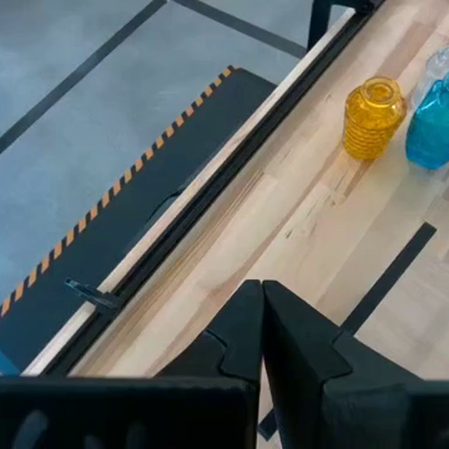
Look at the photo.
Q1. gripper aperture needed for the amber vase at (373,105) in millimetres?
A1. 65 millimeters.

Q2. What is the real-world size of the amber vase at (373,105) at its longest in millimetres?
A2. 102 millimeters.

